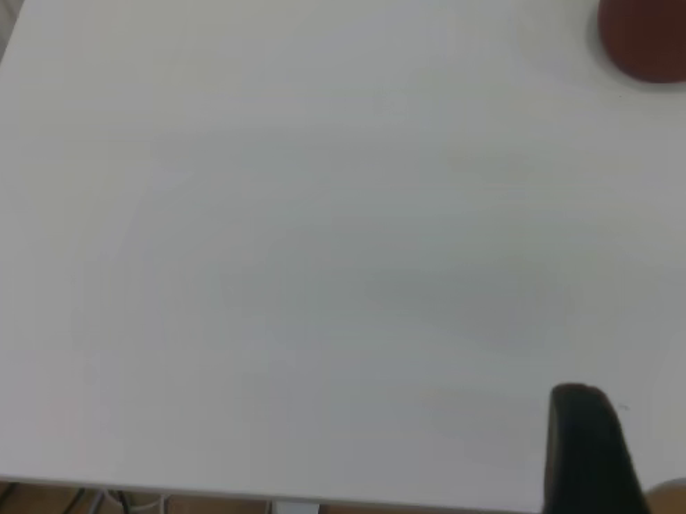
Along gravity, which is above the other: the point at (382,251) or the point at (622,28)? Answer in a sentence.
Of the point at (382,251) and the point at (622,28), the point at (622,28) is higher.
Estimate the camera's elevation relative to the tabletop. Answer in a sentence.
The lens's height over the tabletop is 47.1 cm.
